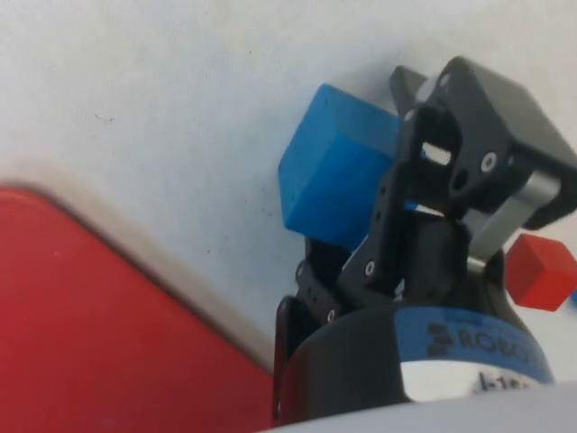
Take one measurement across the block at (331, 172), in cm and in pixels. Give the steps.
Actual size ≈ 6.5 cm
Endpoints: (308, 237), (359, 99)
Size in the image = √((359 − 308)² + (237 − 99)²) = 147 px
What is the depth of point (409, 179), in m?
0.173
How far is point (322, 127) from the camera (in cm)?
22.1
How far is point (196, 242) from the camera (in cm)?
29.5
